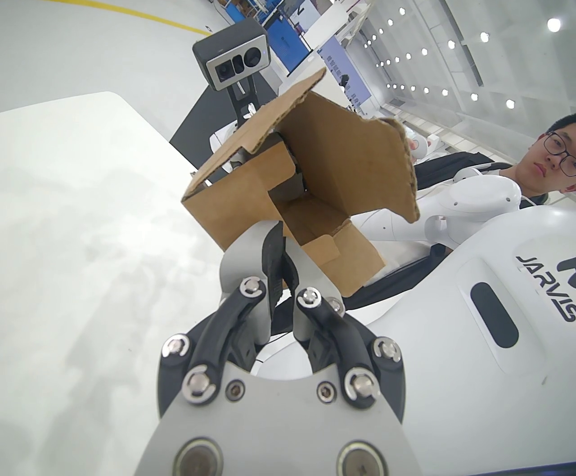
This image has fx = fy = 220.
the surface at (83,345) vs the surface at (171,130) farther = surface at (171,130)
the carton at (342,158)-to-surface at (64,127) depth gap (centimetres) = 30
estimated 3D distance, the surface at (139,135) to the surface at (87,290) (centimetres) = 44
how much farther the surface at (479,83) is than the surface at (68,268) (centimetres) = 427
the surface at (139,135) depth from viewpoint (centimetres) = 57
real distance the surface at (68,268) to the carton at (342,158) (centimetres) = 45
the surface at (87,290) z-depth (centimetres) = 34
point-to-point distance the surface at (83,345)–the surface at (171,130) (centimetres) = 182
